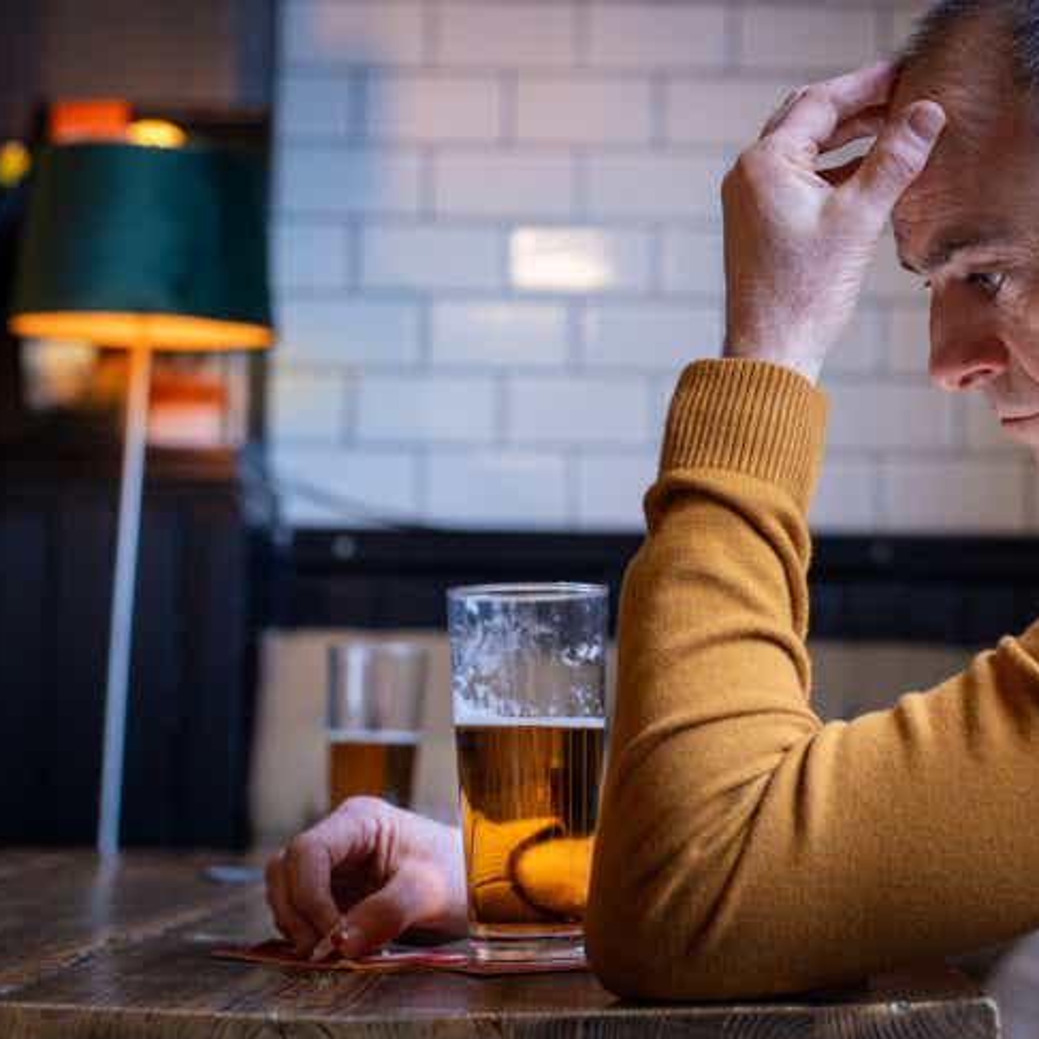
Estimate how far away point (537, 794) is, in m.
0.991
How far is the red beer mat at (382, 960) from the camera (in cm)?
99.6
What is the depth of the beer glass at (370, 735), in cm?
140.9
